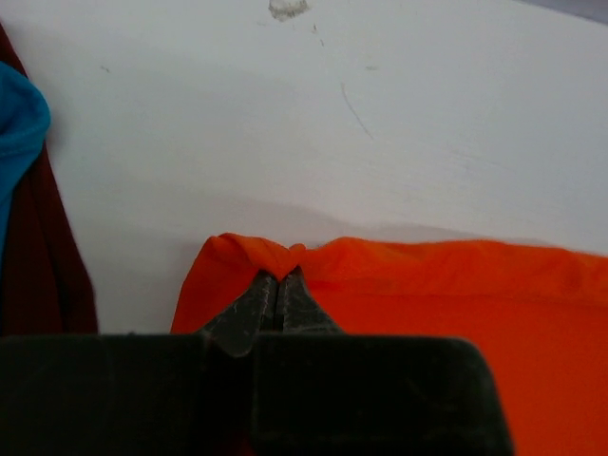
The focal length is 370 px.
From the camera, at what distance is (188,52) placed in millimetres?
230

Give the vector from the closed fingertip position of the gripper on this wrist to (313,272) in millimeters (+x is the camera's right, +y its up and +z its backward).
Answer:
(14, -3, -36)

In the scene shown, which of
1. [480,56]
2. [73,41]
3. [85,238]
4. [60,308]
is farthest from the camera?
[480,56]

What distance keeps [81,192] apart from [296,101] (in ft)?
0.45

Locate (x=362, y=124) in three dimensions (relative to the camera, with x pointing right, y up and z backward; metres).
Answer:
(0.041, 0.066, -0.230)

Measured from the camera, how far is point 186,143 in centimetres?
21.9

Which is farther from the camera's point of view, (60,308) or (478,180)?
(478,180)

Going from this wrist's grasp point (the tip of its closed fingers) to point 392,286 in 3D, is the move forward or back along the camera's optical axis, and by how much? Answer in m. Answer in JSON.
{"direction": "forward", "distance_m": 0.049}

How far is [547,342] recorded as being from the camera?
0.21 m

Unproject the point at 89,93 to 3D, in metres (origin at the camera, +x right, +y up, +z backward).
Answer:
(-0.123, 0.082, -0.220)

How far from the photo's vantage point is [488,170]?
23.2 cm

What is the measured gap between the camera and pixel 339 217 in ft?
0.71

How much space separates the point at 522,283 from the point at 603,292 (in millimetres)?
51

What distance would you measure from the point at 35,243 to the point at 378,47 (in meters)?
0.23

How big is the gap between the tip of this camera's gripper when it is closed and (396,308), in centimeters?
8.4

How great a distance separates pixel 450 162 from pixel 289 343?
224mm

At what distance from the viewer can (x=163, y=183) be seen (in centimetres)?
21.3

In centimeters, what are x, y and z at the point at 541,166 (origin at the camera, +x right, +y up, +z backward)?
(15.6, 4.1, -23.5)

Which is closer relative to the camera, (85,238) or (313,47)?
(85,238)

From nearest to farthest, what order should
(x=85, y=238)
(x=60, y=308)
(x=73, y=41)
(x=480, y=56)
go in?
(x=60, y=308), (x=85, y=238), (x=73, y=41), (x=480, y=56)

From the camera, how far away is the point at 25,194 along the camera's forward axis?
0.616ft

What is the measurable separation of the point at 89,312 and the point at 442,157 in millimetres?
220

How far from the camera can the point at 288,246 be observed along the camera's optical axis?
8.36 inches

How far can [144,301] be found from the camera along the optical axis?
0.20 metres

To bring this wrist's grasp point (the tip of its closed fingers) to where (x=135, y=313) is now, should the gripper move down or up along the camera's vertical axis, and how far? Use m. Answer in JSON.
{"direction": "down", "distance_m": 0.027}

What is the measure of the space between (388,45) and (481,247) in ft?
0.47
